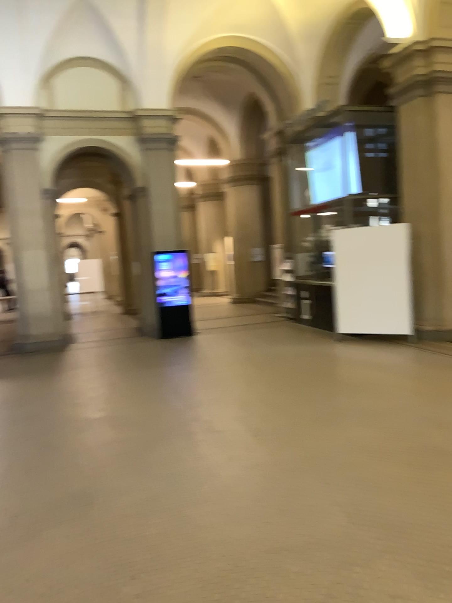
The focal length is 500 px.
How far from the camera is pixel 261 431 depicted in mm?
4449

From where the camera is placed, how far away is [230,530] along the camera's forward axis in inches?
115

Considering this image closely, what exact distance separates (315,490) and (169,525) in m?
0.98

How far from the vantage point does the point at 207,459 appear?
12.9 ft

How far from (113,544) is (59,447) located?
1749 millimetres

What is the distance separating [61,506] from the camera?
133 inches

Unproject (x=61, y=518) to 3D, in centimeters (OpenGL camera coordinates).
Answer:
(-104, -142, -321)

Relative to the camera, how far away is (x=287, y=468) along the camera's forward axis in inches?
145

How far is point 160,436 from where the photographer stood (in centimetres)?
453

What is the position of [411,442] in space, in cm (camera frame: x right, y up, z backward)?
(148, -117, -400)

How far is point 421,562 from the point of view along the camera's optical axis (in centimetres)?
250

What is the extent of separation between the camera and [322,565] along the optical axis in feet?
8.32

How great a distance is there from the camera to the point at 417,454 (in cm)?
378

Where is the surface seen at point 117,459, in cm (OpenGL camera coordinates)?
(-87, -133, -408)
